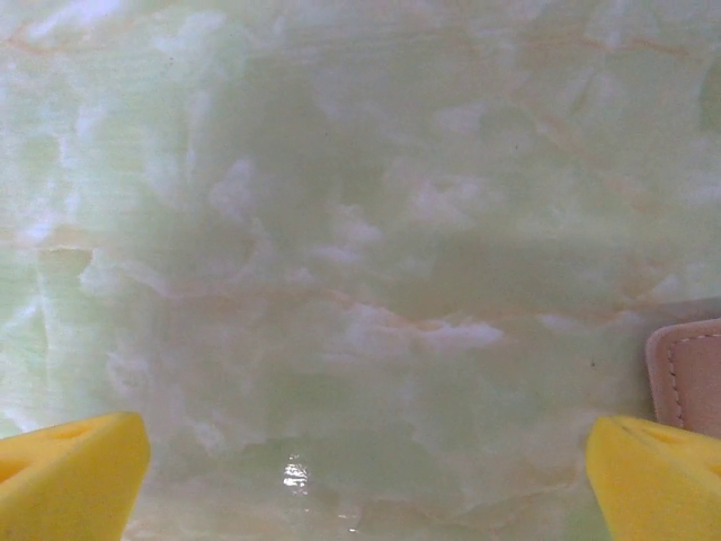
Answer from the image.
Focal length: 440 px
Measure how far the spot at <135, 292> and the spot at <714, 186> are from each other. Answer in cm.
13.6

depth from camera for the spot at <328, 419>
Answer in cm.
10.5

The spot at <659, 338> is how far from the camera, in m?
0.095

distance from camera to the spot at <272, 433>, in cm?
10.7

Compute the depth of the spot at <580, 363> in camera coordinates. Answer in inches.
3.8

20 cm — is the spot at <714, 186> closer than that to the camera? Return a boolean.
true

